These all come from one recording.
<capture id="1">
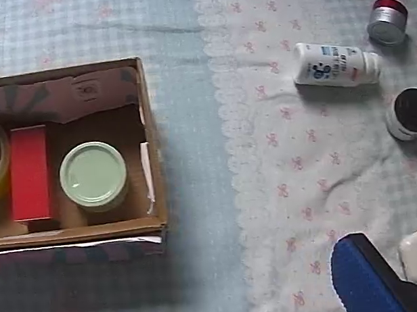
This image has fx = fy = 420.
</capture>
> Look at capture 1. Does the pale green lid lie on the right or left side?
left
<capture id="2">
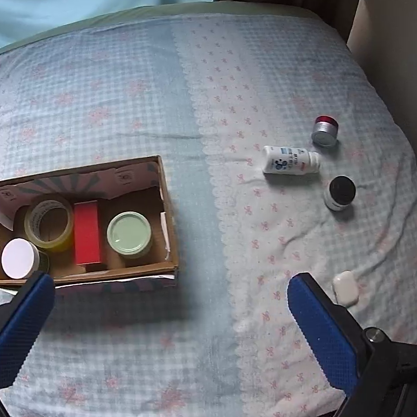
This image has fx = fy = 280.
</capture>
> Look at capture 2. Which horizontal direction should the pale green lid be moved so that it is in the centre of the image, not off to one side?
right
